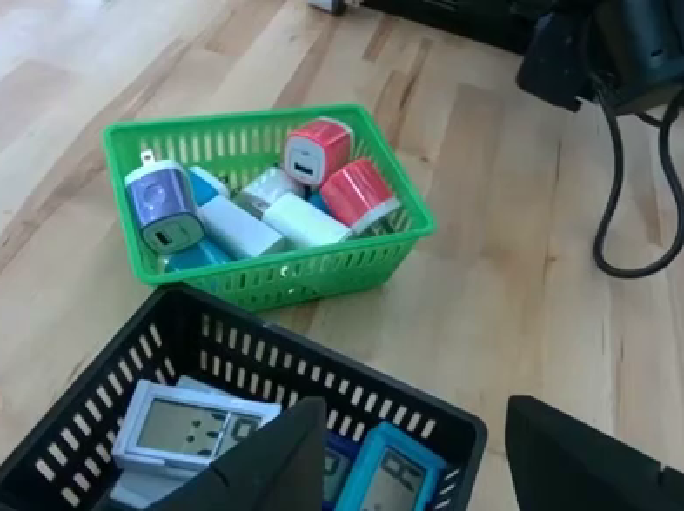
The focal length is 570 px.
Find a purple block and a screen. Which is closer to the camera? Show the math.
Purple block: pixel (159, 200), depth: about 26.5 cm
Screen: pixel (390, 496), depth: about 23.2 cm
Depths: 23.2 < 26.5
Answer: screen
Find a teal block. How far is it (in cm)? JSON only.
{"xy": [199, 247], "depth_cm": 29.0}
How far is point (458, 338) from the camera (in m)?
0.332
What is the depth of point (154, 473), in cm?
22.8
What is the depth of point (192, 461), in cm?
22.5
